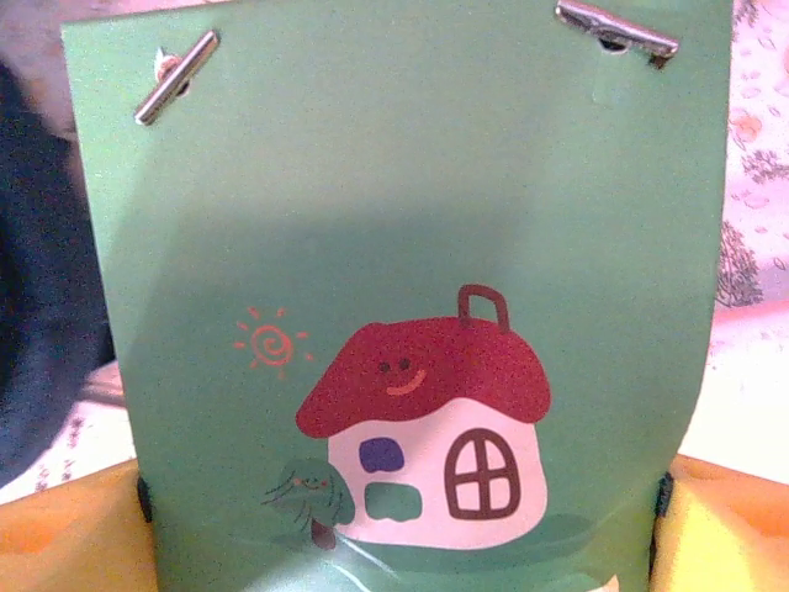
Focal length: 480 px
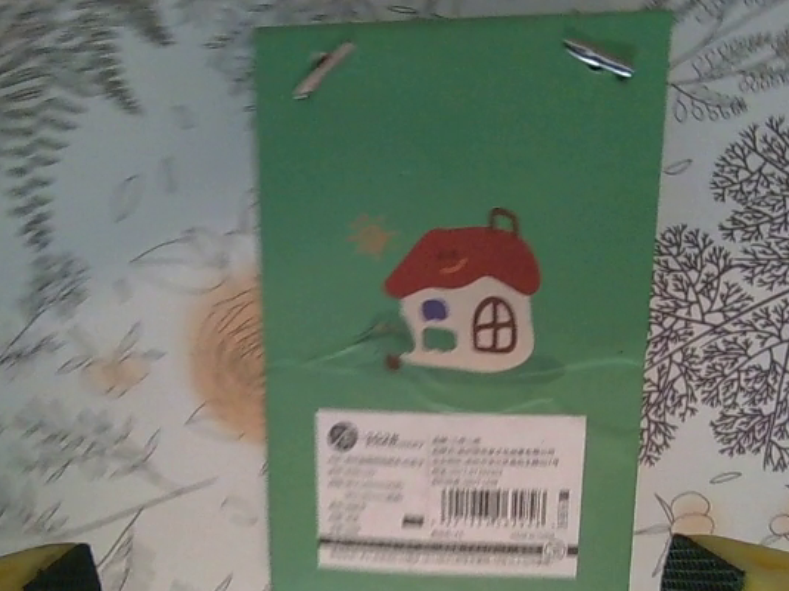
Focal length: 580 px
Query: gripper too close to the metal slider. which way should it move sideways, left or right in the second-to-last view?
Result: Right
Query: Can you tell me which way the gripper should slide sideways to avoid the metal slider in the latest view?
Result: Left
